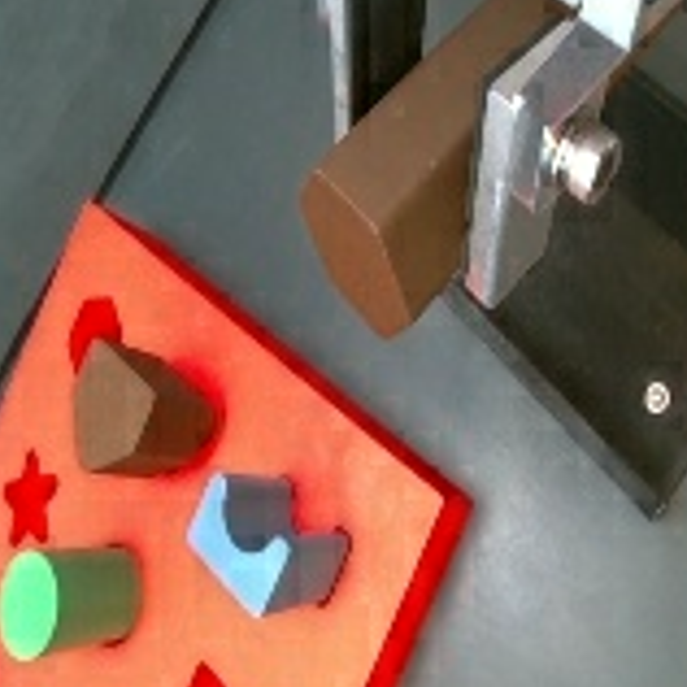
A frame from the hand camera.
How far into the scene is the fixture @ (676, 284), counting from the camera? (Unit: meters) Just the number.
0.282
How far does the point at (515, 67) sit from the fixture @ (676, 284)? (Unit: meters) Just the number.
0.204
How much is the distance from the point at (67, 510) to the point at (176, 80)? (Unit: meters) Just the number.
0.201
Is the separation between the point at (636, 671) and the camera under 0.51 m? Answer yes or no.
yes
